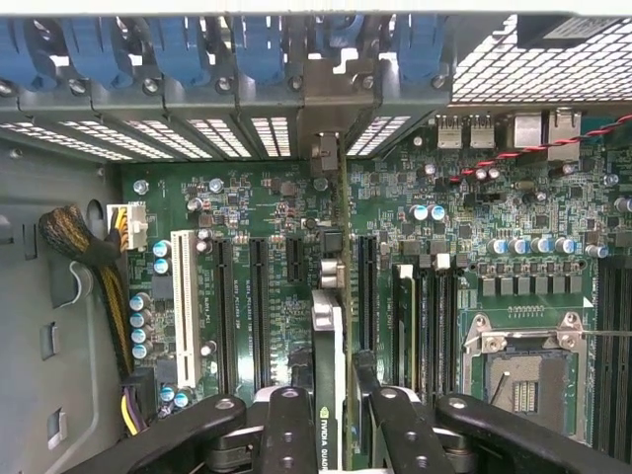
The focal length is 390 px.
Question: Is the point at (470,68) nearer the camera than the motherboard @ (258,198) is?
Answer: Yes.

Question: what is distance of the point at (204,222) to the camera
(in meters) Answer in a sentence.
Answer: It's roughly 0.219m from the lens.

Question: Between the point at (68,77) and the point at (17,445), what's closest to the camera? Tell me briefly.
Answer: Looks like the point at (68,77).

